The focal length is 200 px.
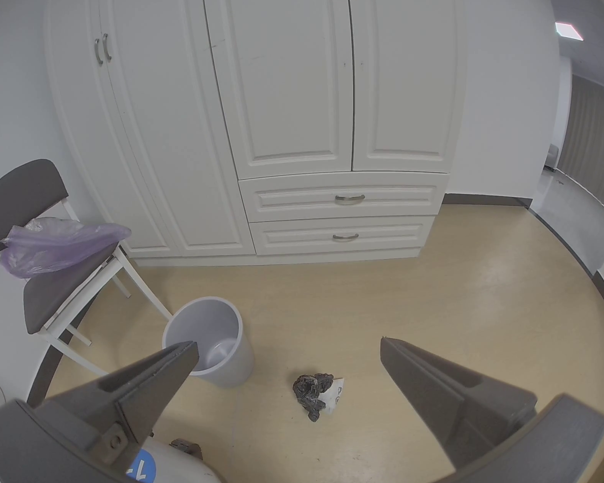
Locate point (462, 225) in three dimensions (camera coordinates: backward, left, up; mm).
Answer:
(-1139, -1082, 107)

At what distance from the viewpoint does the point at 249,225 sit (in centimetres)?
79.6

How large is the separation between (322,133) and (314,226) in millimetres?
356

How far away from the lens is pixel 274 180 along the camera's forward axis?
26.40 inches

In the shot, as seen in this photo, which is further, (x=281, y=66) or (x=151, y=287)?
(x=151, y=287)

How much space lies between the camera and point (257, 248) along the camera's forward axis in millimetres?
880

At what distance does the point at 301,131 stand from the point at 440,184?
55.9 centimetres

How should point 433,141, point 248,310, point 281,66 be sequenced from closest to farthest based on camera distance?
point 281,66 → point 433,141 → point 248,310

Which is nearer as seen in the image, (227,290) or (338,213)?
(338,213)

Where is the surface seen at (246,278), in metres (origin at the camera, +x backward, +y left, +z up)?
(-0.898, 0.260, -0.171)

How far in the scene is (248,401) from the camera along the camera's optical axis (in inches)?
19.31

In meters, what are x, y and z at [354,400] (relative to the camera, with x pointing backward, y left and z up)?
(-0.489, -0.166, -0.473)

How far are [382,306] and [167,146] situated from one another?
39.69 inches

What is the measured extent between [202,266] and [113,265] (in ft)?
1.703

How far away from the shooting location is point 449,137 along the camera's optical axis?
567 millimetres

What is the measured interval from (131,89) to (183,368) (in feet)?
2.763

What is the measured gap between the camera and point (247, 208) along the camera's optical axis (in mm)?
741

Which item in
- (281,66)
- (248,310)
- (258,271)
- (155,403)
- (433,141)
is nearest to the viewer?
(155,403)

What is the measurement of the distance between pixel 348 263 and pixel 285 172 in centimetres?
52.4

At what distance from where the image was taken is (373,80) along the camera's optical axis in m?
0.474

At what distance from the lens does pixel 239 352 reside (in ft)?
1.411

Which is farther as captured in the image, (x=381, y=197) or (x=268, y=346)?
(x=381, y=197)

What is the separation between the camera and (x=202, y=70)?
43.0 cm
